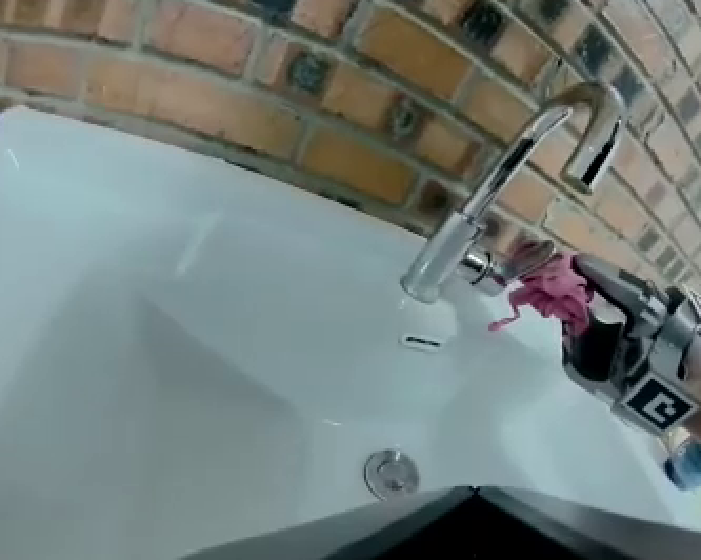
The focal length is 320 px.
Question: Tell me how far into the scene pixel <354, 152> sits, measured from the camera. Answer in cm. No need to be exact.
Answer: 33 cm

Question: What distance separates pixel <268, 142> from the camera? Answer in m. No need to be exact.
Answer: 0.33 m

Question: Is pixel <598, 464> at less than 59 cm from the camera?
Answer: yes

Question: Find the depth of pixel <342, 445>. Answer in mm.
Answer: 275 mm

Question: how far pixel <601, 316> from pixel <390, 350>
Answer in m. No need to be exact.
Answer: 0.21 m

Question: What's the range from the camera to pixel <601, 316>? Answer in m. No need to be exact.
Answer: 0.23 m

